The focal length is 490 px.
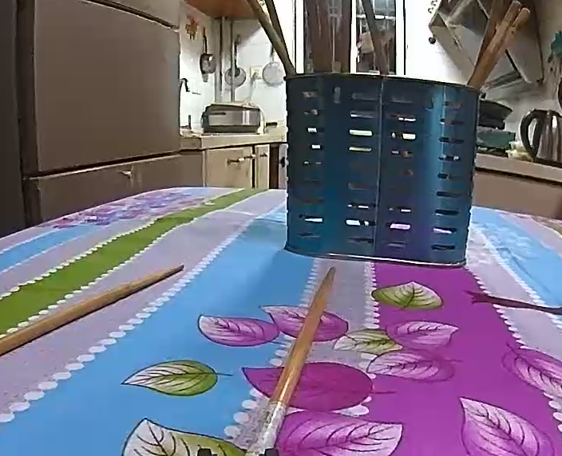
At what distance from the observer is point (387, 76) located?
13.48 inches

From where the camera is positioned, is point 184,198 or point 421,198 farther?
point 184,198

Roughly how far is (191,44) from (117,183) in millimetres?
2239

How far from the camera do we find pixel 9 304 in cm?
25.7

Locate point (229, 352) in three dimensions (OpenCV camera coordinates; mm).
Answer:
(-22, 53, 204)

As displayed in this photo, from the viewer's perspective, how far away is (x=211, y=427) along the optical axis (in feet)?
0.485

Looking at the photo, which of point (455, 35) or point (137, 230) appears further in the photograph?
point (455, 35)

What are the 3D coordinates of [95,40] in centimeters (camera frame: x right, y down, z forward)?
(-35.2, -39.3, 88.8)

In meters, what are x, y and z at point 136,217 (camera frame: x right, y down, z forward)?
(-0.162, -0.015, 0.545)

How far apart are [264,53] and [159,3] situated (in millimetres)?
2408

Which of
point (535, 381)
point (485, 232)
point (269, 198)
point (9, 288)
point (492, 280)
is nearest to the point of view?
point (535, 381)

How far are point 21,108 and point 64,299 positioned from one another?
642mm

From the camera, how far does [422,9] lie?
3.228 meters

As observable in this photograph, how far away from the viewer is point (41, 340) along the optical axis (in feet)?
0.690

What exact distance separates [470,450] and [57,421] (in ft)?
0.453

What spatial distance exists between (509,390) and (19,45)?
87.8cm

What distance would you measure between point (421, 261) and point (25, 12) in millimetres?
772

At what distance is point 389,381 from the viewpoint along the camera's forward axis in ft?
0.600

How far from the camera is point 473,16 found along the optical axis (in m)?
2.162

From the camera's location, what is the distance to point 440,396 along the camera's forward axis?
0.560 ft

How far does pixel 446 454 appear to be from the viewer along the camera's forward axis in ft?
0.442

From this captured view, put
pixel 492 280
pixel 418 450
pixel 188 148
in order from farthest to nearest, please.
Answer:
pixel 188 148
pixel 492 280
pixel 418 450

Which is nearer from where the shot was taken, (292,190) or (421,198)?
(421,198)
